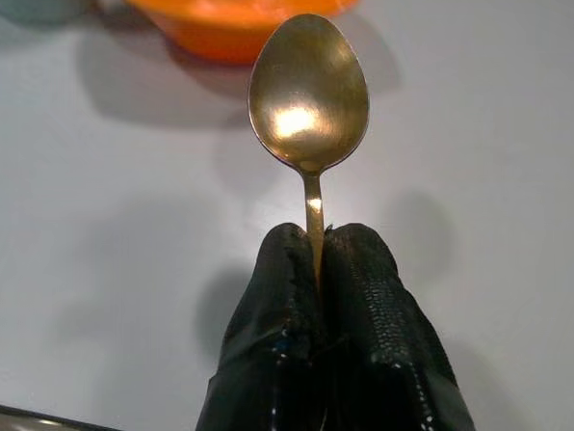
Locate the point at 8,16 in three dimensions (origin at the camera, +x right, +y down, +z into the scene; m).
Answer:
(-0.209, -0.149, 0.292)

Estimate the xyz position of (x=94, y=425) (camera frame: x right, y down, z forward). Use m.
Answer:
(-0.071, 0.077, 0.144)

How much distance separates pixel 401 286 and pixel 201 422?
4.1 cm

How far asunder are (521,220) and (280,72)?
17.8 cm

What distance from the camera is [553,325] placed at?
0.186 metres

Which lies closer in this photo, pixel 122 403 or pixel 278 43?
pixel 278 43

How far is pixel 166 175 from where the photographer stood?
0.216 meters

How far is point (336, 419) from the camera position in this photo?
65mm

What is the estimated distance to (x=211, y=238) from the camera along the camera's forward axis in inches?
7.68

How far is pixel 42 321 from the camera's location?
0.535ft

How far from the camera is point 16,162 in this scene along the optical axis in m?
0.211

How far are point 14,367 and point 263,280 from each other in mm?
136

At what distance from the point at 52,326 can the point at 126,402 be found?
0.152 ft

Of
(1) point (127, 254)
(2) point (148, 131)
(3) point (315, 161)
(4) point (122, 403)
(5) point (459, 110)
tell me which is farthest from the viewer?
(5) point (459, 110)

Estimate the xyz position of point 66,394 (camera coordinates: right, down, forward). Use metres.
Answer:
(-0.083, 0.068, 0.149)

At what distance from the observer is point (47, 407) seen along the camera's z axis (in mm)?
146

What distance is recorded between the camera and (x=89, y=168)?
8.42 inches

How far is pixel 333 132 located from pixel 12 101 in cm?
22.1

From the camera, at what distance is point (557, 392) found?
0.168 metres

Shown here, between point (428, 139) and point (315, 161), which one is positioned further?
point (428, 139)

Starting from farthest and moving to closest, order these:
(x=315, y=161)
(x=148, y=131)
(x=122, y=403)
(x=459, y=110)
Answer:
1. (x=459, y=110)
2. (x=148, y=131)
3. (x=122, y=403)
4. (x=315, y=161)

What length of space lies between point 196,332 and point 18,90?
0.199 meters
